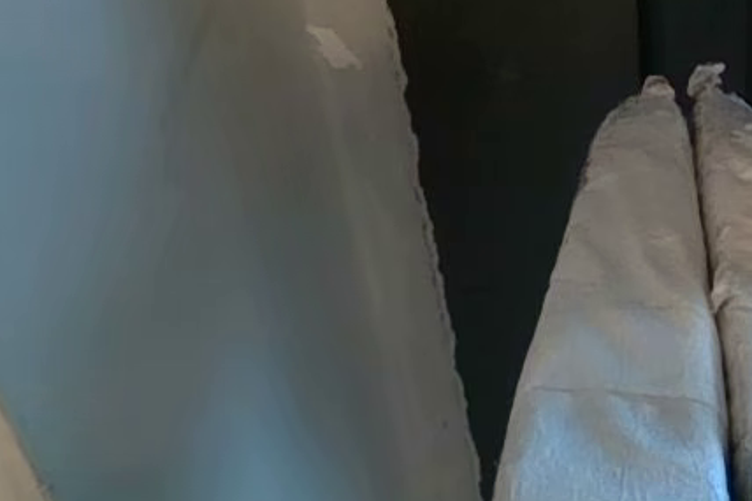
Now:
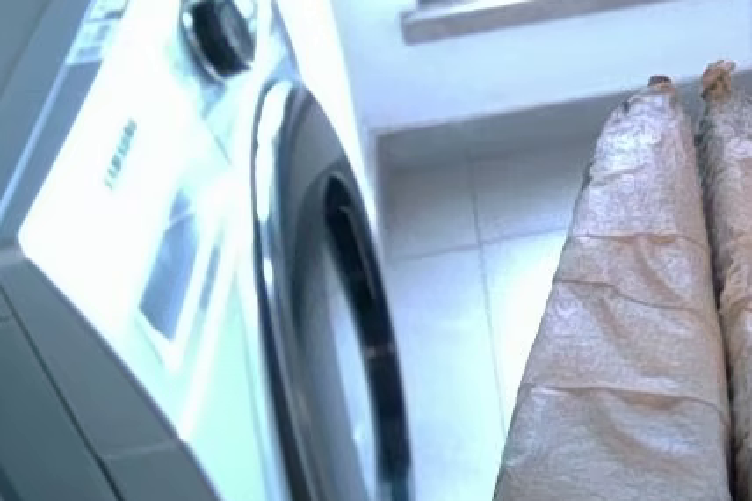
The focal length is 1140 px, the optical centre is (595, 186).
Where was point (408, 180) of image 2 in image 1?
hidden
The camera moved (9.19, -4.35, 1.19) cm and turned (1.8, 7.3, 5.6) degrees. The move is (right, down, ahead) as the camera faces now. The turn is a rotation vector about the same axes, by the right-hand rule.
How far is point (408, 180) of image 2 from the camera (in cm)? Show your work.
Match in image 1: hidden, so can't triangulate
Depth ≈ 226.5 cm
